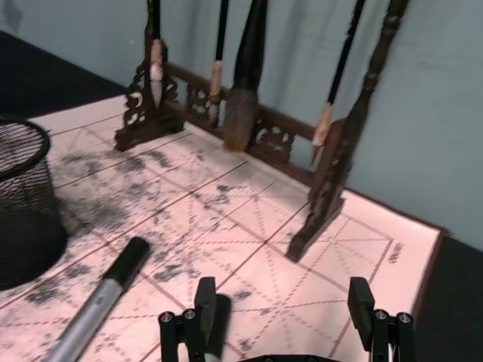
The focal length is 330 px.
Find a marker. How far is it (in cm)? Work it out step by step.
Position in the image: (92, 309)
Endpoints: (81, 308), (103, 323)
Span in the image = √((103 - 81)² + (323 - 308)²) = 27 px
Physical span ≈ 1.8 cm
Depth = focal length × physical span / span in the image = 330 × 1.8 / 27 = 22.0 cm
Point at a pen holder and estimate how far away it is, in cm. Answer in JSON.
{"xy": [22, 208], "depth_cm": 21.3}
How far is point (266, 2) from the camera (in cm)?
25.6
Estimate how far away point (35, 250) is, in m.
0.235
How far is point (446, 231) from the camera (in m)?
0.361
